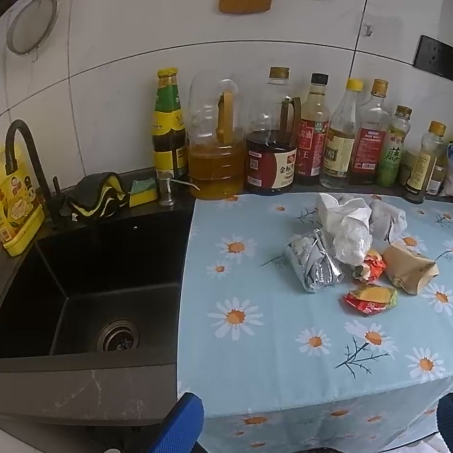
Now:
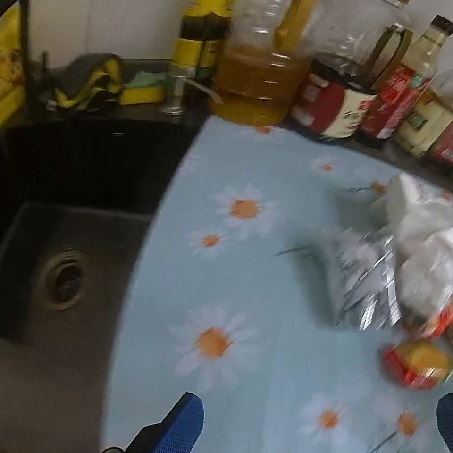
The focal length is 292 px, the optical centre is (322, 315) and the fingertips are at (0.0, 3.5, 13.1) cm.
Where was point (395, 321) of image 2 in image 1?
[337, 273]
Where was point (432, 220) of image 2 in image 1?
[344, 209]
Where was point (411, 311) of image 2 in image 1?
[350, 267]
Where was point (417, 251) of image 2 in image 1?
[339, 230]
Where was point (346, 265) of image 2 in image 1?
[299, 254]
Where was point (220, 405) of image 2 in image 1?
[246, 346]
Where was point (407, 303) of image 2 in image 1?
[343, 261]
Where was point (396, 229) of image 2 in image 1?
[325, 224]
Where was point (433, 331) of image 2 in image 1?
[370, 274]
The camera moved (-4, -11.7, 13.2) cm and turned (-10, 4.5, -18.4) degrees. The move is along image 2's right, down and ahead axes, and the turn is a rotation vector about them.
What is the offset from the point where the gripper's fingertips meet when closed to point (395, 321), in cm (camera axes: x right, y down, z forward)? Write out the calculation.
Same point in image 1: (337, 273)
Lens distortion: small
Without the rotation = (337, 273) rotated by (10, -4.5, 18.4) degrees = (336, 224)
Disparity in y = 224 - 321 = -97 px
Pixels from centre = 224 - 315 = -91 px
Depth = (focal length · move down - pixels from centre · move ahead) / disparity = (292 · (-11.7) - (-91) · 13.2) / (-97) = (-3416.4 - (-1201.2)) / (-97) = -2215.2 / (-97) = 22.8 cm
Right of the camera = (x - centre x) · depth / focal length = (395 - 322) · 22.8 / 292 = 5.7 cm
Down from the camera = (y - centre y) · depth / focal length = (321 - 315) · 22.8 / 292 = 0.5 cm
Offset = (right, down, depth) - fingertips = (5.7, 0.5, 22.8) - (0.0, 3.5, 13.1) = (5.7, -3.0, 9.7) cm
Between the fingers? no
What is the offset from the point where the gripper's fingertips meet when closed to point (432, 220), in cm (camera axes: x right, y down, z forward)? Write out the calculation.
Same point in image 1: (344, 209)
Lens distortion: too large to triangulate
Depth ≈ 22.8 cm
Right of the camera ≈ 9.4 cm
Down from the camera ≈ -8.2 cm
Offset = (right, down, depth) - fingertips = (9.4, -8.2, 22.8) - (0.0, 3.5, 13.1) = (9.4, -11.7, 9.7) cm
Between the fingers? no
